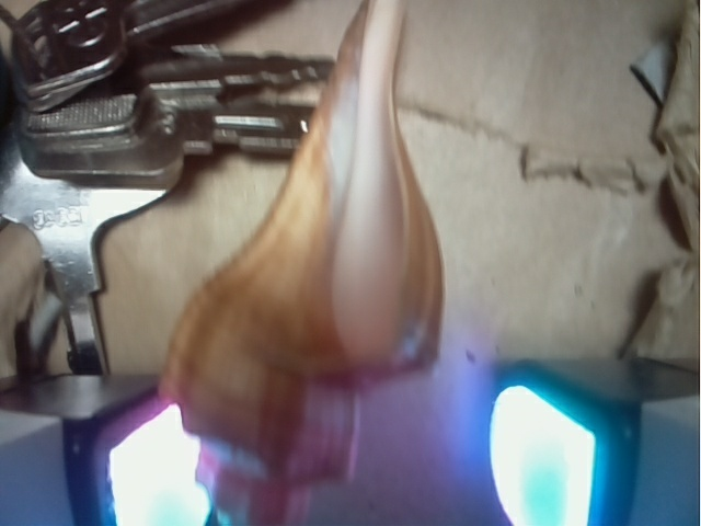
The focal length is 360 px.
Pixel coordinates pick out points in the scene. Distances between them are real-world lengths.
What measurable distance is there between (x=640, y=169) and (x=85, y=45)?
0.427 ft

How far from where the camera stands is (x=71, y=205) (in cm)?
7.9

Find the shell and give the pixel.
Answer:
(330, 285)

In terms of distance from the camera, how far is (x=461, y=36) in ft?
0.263

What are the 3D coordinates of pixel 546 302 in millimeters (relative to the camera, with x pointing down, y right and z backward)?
(8, 49, -82)

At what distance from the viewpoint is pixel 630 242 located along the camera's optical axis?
82 mm

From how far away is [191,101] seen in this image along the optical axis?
7.7 centimetres

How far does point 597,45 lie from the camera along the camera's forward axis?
0.081 m

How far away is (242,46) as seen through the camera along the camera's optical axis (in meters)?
0.079

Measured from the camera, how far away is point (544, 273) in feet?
0.270

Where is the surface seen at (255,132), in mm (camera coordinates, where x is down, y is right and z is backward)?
(-30, -17, -78)

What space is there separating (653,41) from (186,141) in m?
0.119

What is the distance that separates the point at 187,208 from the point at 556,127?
0.290ft

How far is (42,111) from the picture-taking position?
0.244 ft
